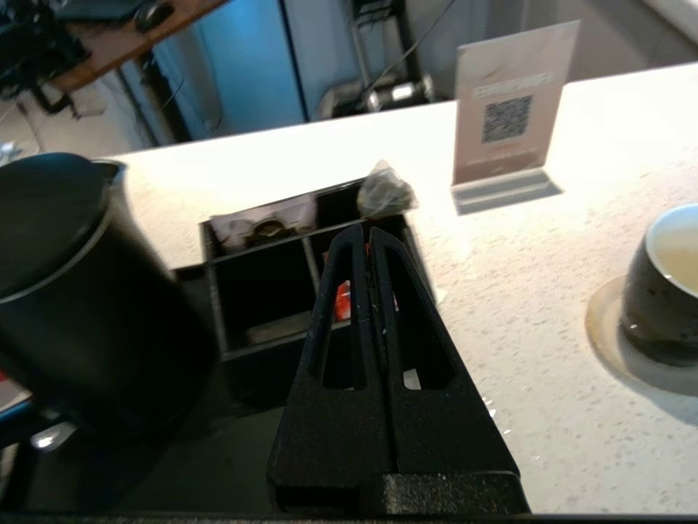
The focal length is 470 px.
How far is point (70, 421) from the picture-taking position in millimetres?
347

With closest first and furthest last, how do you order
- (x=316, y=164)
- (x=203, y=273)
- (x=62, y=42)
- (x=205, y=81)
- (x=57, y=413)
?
(x=57, y=413) → (x=203, y=273) → (x=316, y=164) → (x=62, y=42) → (x=205, y=81)

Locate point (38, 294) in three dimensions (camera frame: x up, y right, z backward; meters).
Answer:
(-0.018, -0.177, -0.258)

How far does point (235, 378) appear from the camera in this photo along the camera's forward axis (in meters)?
0.368

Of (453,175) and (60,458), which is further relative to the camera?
(453,175)

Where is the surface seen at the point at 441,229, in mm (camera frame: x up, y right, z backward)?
(33, 94, -487)

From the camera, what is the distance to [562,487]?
0.328 m

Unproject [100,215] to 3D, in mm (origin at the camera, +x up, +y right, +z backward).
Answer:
(29, -153, -284)

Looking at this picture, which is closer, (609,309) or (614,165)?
(609,309)

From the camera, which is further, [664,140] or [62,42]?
[62,42]

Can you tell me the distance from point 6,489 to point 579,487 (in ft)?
1.418

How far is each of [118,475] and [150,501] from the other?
3.7 cm

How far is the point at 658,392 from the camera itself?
362mm

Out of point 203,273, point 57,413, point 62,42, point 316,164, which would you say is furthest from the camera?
point 62,42

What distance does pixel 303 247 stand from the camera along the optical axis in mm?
390

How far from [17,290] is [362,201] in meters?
0.251

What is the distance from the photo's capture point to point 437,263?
46.2cm

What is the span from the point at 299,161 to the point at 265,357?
29.7 cm

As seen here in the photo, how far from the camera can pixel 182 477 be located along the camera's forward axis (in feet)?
1.174

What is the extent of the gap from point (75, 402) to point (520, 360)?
0.343 meters

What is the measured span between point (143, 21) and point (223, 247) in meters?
0.936

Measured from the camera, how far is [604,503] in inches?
12.54

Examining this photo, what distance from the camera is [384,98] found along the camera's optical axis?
134.5cm
